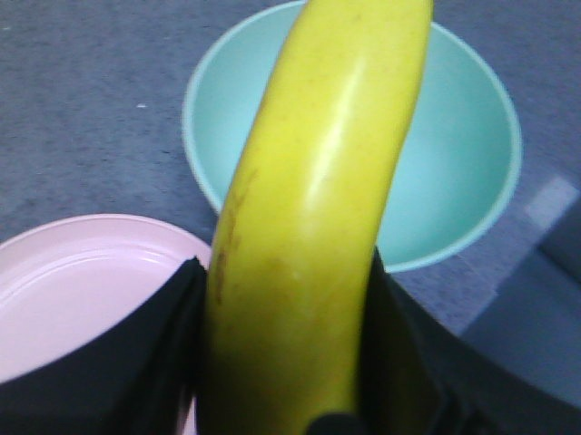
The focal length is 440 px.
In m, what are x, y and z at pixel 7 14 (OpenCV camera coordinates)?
(-0.251, -0.162, 0.395)

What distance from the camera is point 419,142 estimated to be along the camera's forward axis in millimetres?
337

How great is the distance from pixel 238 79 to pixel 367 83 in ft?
0.710

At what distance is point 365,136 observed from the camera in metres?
0.100

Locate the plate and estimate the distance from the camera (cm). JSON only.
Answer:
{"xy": [82, 281], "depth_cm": 28.7}

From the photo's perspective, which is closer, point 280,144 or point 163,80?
point 280,144

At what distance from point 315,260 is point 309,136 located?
0.027 metres

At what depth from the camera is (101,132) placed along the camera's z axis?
349 mm

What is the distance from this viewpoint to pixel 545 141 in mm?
392

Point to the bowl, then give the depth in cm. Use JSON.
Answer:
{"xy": [454, 172], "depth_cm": 30.9}

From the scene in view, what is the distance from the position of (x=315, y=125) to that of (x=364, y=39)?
0.078 feet

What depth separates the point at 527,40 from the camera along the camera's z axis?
0.453 metres

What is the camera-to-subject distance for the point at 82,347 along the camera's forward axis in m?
0.078

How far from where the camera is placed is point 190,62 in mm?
393

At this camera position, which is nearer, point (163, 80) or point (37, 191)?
point (37, 191)

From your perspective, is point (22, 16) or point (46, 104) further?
point (22, 16)

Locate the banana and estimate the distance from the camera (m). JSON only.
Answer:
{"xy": [318, 208], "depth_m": 0.096}

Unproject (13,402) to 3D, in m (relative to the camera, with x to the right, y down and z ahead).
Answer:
(-0.038, 0.028, 0.061)

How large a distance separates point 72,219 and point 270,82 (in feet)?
0.745

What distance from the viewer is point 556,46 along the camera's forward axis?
1.486 feet
